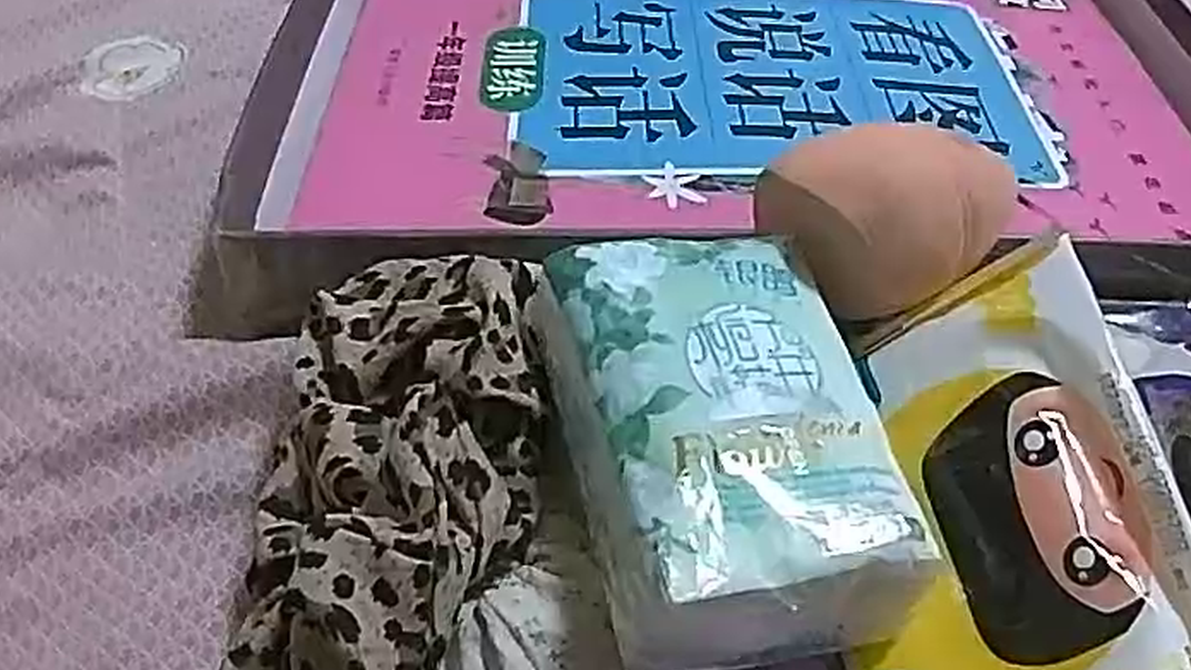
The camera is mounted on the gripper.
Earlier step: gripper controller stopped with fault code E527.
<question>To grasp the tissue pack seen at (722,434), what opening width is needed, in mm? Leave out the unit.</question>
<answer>53</answer>
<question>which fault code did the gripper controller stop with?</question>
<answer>E527</answer>
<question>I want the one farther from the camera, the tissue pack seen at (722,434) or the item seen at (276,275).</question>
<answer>item seen at (276,275)</answer>
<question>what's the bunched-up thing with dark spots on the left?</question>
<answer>It's a crumpled piece of leopard-print fabric.</answer>
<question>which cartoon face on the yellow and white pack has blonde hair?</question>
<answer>None, the cartoon's hair is black.</answer>
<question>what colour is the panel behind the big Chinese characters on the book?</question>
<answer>Blue</answer>
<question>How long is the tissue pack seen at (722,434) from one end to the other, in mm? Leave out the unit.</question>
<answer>77</answer>
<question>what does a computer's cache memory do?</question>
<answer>It keeps frequently used data close to the processor so it can be fetched faster.</answer>
